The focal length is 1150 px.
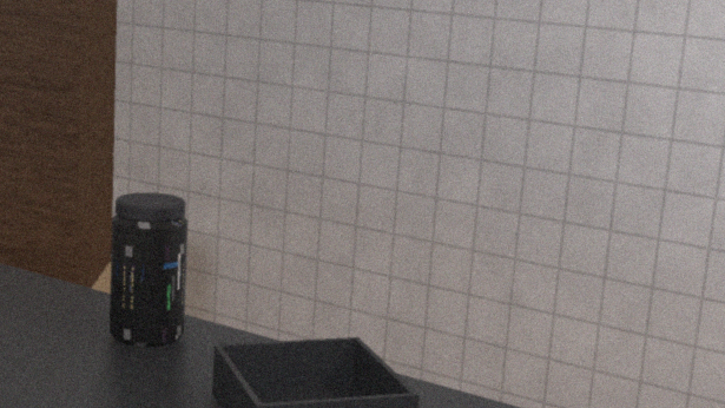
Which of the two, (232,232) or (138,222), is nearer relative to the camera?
(138,222)

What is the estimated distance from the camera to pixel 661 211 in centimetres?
126.4

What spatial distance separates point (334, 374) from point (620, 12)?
52.7 cm

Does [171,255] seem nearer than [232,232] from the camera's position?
Yes

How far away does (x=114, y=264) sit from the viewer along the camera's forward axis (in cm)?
108.4

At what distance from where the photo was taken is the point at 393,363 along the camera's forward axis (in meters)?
1.48

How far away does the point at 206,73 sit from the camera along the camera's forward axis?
5.143 ft

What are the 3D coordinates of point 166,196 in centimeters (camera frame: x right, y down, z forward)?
(-18.9, -0.7, 111.2)

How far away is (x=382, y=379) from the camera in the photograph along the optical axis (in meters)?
0.96

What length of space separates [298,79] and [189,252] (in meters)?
0.32

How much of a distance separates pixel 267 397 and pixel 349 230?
52.2cm

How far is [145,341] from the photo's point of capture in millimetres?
1085

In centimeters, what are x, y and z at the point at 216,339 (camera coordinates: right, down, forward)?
(-14.4, 13.3, 113.0)

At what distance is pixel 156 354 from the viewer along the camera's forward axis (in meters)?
1.08

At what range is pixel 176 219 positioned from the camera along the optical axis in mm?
1081

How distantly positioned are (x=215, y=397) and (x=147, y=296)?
145 millimetres

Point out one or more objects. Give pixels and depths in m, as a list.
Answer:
- jar (147, 269): 1.071 m
- tray (312, 380): 1.016 m
